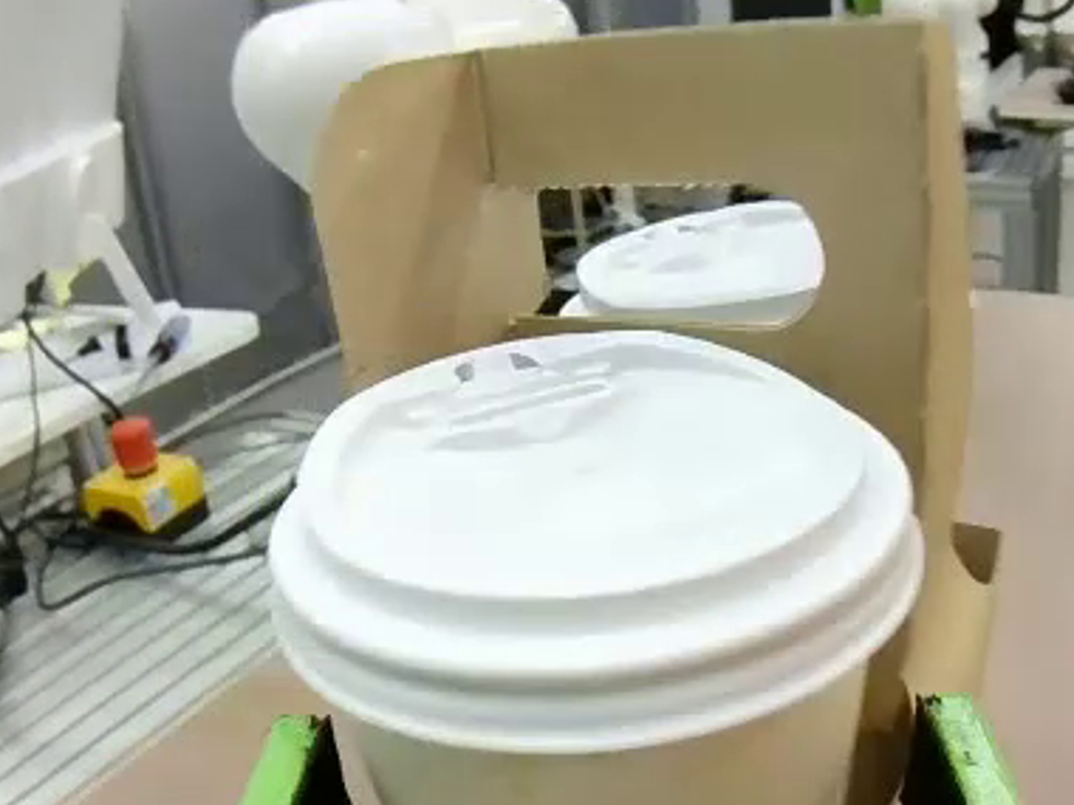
Question: Give your best guess for how wide the white lid at pixel (617, 540) is. Give it in cm. Answer in JSON.
Answer: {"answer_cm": 7.5}

Question: Measure the white lid at pixel (617, 540) to the brown cardboard carrier at pixel (832, 117), straight line. Give it in cm. Answer in JSON.
Answer: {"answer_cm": 9.5}

Question: Tell me the distance from the camera to the brown cardboard carrier. Give it in cm. Answer in JSON.
Answer: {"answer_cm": 16.4}

Question: Report the depth value at the white lid at pixel (617, 540). Give it in cm. Answer in JSON.
Answer: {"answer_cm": 10.8}

